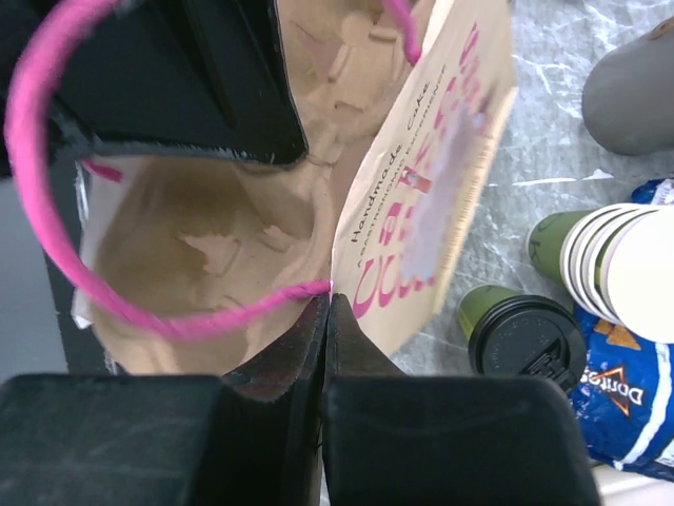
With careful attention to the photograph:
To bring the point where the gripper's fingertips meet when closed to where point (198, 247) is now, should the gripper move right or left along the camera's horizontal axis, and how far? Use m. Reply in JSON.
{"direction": "left", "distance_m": 0.066}

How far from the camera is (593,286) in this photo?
11.11 inches

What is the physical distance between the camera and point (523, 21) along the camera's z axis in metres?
0.388

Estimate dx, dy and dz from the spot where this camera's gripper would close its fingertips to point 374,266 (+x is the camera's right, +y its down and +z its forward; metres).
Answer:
(0.017, -0.012, 0.016)

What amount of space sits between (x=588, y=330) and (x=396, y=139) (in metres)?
0.344

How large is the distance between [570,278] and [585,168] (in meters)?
0.154

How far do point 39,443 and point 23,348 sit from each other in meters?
0.537

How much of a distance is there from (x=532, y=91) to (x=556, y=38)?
52mm

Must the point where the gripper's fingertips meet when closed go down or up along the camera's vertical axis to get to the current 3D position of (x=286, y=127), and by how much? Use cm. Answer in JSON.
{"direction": "up", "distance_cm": 6.2}

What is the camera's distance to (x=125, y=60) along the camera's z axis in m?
0.096

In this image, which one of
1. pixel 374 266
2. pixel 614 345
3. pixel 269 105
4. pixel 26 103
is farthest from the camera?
pixel 614 345

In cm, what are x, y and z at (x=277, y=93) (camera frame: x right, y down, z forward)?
(-2.2, -5.2, 13.6)

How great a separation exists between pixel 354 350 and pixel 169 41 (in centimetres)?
8.9

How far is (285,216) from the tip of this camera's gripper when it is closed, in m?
0.052

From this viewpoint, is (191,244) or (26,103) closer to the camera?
(26,103)

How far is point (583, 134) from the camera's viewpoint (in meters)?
0.403

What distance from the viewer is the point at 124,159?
177 mm

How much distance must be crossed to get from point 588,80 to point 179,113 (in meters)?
0.415

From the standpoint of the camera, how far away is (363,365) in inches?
3.29

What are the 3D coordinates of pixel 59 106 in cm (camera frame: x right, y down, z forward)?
(-6.2, -3.1, 8.8)

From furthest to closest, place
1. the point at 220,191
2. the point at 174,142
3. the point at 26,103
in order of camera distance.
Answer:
1. the point at 220,191
2. the point at 174,142
3. the point at 26,103

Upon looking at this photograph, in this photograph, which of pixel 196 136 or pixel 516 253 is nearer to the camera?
pixel 196 136

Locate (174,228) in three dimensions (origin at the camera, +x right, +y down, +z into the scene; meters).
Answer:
(-0.080, -0.010, 0.193)

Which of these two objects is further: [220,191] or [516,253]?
[516,253]

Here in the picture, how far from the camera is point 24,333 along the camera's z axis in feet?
1.457

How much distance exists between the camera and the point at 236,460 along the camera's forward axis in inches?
1.59

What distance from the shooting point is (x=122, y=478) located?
0.097 feet
